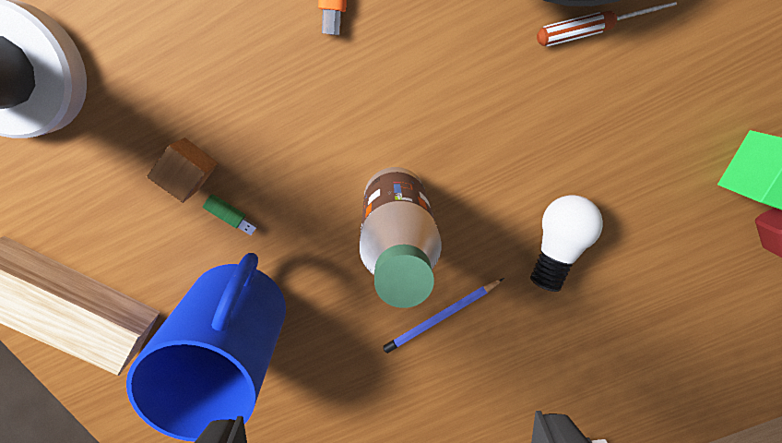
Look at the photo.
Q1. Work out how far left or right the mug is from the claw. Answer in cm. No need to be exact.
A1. 14 cm left

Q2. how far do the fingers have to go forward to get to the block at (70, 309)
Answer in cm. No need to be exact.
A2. 21 cm

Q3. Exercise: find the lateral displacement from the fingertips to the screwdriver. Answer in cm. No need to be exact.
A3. 13 cm right

